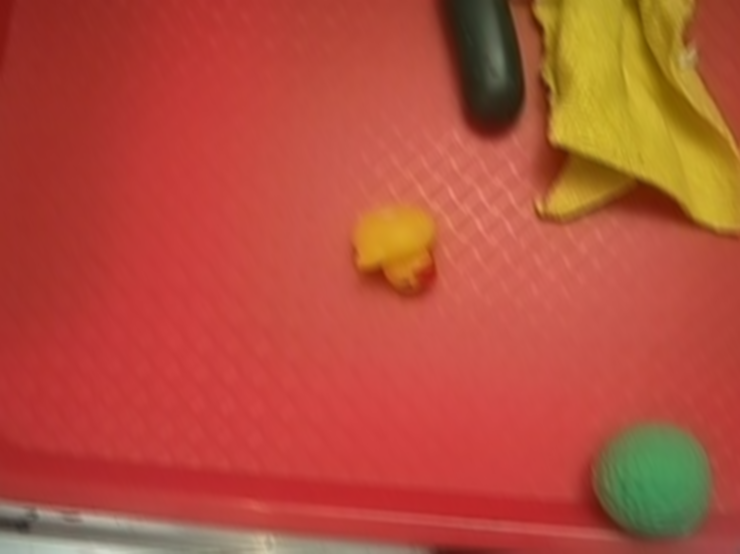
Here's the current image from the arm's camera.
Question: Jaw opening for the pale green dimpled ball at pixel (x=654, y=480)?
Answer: 0.041 m

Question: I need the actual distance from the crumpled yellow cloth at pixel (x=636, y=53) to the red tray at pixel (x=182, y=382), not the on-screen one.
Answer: 0.218 m

